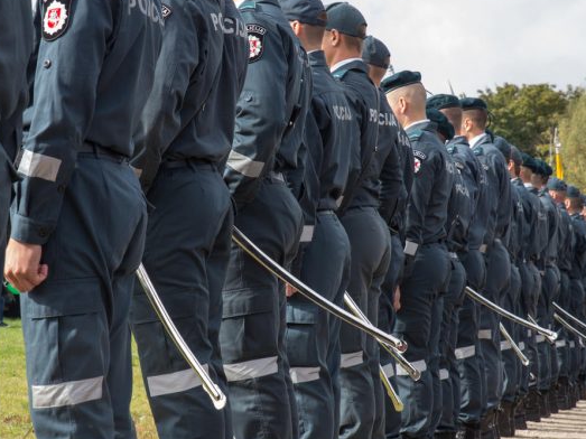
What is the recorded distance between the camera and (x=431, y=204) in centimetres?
1026

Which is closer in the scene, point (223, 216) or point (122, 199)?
point (122, 199)

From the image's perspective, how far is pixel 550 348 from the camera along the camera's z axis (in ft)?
57.2

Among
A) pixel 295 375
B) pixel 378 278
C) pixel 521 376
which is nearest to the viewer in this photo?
pixel 295 375

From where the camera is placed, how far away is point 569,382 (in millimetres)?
18843

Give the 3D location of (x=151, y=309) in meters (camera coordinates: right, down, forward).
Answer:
(-0.52, 0.33, 5.39)

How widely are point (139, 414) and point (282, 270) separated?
6.36 meters

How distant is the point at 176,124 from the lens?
538cm

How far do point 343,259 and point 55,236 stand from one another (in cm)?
295

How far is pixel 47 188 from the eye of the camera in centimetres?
445

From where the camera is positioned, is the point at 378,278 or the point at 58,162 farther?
the point at 378,278

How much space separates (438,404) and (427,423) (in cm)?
54

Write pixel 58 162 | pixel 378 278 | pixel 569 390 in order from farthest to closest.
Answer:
pixel 569 390 > pixel 378 278 > pixel 58 162

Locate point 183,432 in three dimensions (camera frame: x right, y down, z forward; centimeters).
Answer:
(-40, 79, 541)

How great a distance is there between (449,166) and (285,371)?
4.43m

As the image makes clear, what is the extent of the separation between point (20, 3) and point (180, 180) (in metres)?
1.59

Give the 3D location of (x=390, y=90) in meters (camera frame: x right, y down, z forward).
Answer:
(0.71, -0.94, 10.76)

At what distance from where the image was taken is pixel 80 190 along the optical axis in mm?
4607

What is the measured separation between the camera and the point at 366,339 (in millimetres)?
7977

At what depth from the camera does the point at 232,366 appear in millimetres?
6238

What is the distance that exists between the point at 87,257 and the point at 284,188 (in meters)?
2.20

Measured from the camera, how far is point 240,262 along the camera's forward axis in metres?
6.34

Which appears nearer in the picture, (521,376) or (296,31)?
(296,31)
